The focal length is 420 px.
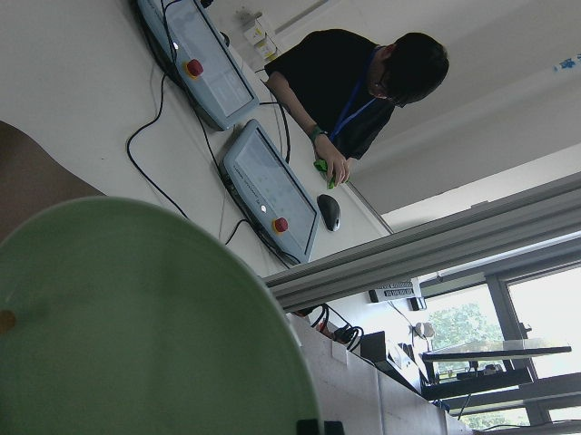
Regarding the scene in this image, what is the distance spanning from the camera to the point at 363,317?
1.159 m

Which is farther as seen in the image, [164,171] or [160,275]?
[164,171]

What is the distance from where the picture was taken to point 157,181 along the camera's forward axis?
2.165 feet

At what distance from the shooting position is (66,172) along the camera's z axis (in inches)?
15.84

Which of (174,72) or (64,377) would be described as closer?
(64,377)

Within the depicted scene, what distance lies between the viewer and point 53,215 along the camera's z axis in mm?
199

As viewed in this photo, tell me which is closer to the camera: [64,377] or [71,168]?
[64,377]

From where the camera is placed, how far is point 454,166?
2.358m

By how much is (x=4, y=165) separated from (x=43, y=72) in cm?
25.4

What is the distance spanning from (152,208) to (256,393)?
10.0 centimetres

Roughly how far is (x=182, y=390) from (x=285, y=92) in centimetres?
121.4

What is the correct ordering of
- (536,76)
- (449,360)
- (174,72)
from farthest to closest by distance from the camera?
(536,76)
(449,360)
(174,72)

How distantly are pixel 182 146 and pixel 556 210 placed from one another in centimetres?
57.3

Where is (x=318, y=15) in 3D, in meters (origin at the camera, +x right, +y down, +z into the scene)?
(0.147, -1.089, 2.249)

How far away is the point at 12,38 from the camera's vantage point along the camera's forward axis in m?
0.523

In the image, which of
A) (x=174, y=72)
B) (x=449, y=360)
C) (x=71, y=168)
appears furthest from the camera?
(x=449, y=360)

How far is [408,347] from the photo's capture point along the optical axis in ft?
4.111

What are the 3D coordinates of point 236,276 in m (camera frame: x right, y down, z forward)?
(-0.026, 0.027, 0.199)

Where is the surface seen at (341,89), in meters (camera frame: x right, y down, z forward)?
(0.173, -0.441, 1.426)

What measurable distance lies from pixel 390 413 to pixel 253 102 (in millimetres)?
727

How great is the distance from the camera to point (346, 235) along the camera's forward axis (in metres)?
1.259

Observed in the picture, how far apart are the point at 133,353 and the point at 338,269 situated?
32.4 cm

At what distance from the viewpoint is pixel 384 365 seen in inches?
41.30
